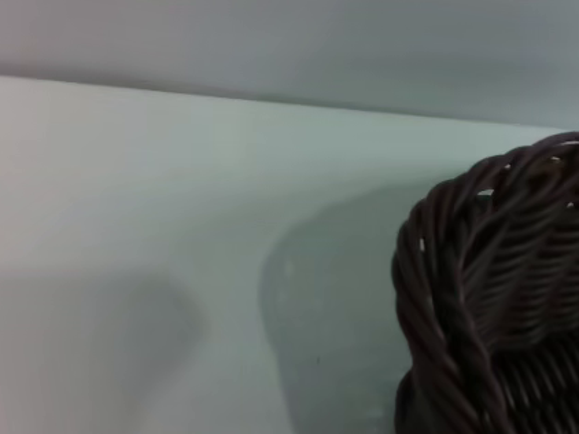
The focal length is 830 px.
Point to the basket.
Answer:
(564, 359)

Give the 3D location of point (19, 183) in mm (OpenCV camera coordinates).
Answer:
(-93, -12, 298)

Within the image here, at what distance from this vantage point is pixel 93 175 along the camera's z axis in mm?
308

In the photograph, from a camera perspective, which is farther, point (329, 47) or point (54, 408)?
point (329, 47)

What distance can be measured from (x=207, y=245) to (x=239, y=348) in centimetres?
4.4

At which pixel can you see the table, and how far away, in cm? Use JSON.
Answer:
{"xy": [113, 249], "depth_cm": 29.1}

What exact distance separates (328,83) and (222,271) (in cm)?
10.7

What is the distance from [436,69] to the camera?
0.351 metres

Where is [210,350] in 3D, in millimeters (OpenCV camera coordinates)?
(-25, 43, 272)

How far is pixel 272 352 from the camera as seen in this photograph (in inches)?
10.91

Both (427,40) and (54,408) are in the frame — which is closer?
(54,408)

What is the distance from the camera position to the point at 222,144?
33.1cm

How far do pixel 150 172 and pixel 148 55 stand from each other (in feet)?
0.178

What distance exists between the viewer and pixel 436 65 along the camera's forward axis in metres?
0.349

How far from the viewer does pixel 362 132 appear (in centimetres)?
35.5

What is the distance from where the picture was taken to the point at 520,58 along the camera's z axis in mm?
349

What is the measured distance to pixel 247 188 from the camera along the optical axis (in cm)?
32.2

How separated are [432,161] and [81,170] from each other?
14.4 cm
